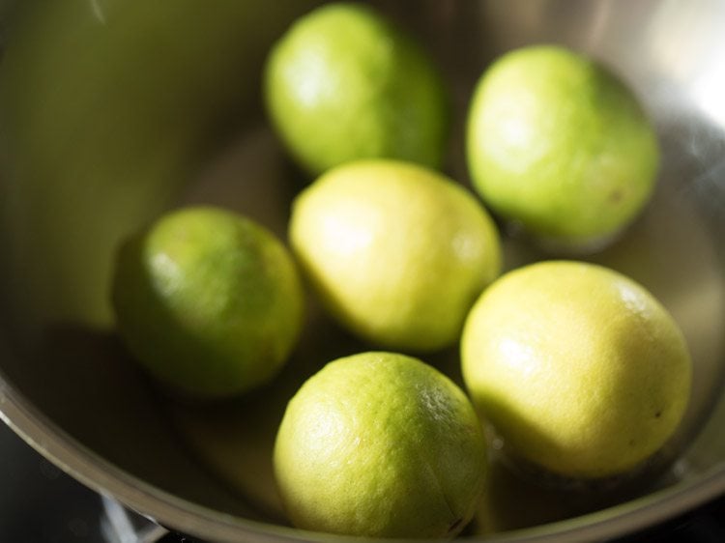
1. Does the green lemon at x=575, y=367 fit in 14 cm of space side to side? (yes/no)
yes
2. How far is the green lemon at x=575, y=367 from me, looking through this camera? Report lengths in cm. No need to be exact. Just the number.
30
